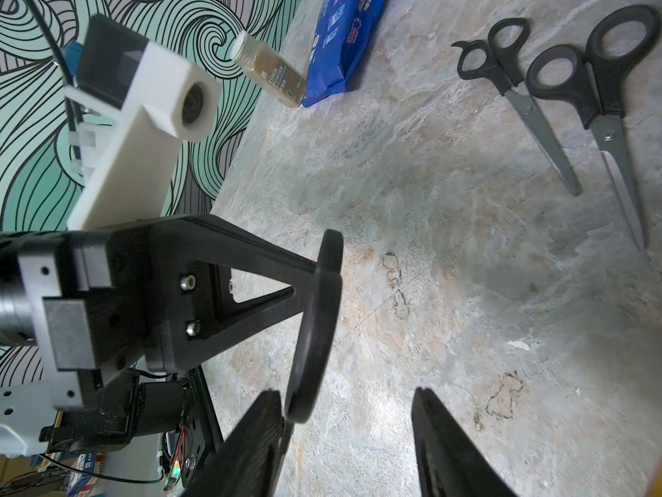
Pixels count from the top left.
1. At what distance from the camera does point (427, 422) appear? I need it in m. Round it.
0.08 m
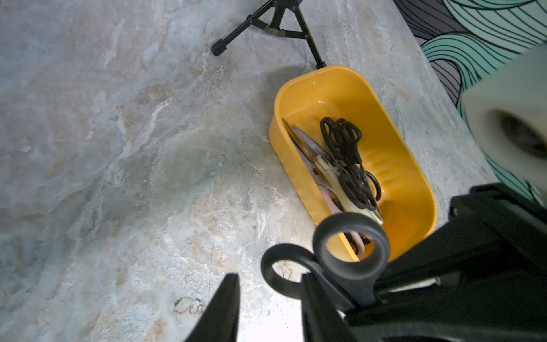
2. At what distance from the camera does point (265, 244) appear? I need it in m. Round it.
0.24 m
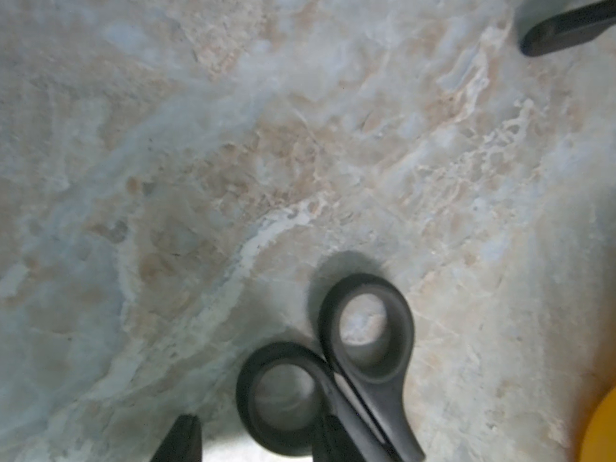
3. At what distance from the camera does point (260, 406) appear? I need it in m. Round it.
0.10 m
